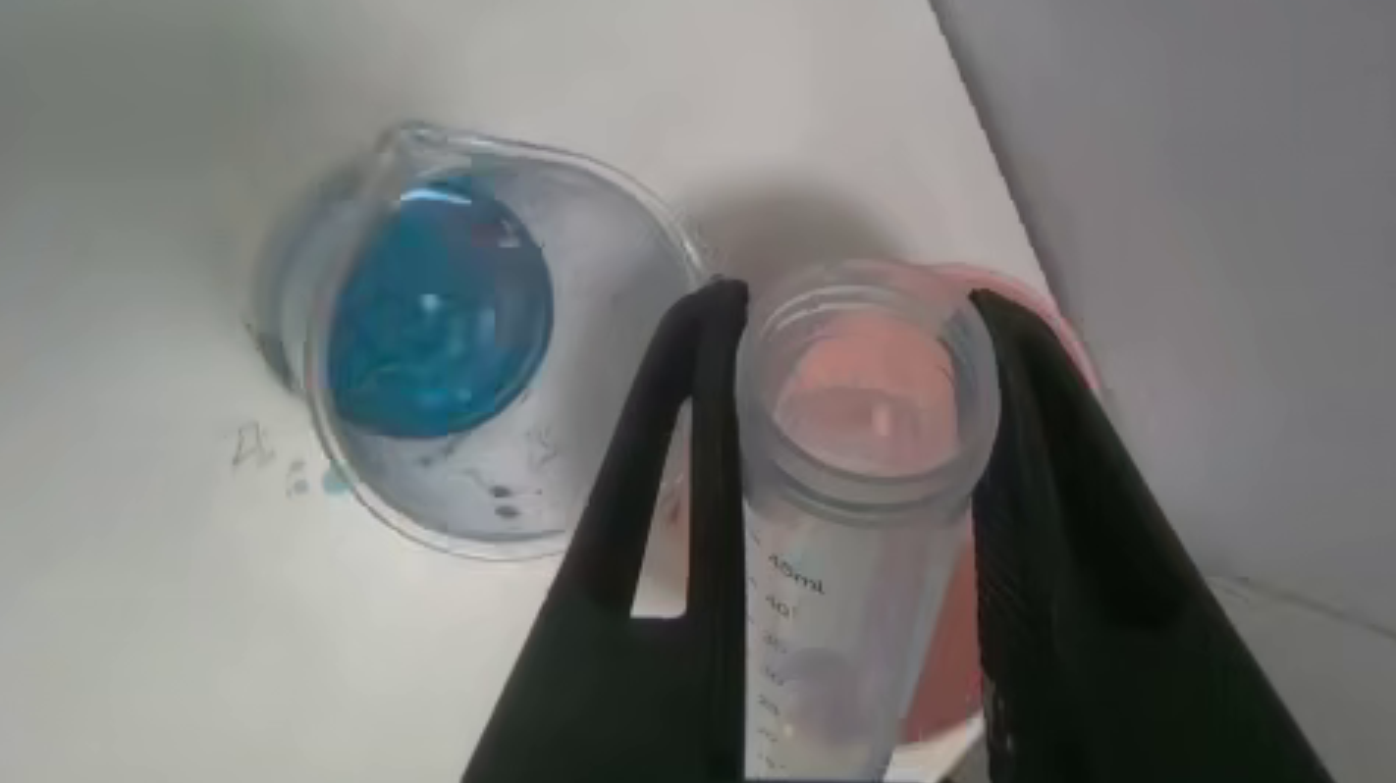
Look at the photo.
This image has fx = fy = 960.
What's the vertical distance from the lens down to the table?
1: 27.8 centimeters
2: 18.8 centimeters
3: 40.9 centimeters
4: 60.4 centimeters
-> 1
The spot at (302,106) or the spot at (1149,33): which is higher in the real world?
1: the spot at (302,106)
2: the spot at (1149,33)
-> 2
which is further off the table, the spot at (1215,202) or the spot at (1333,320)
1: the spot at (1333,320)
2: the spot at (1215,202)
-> 1
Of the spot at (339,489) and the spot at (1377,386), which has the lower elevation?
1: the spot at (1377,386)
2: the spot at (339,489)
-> 2
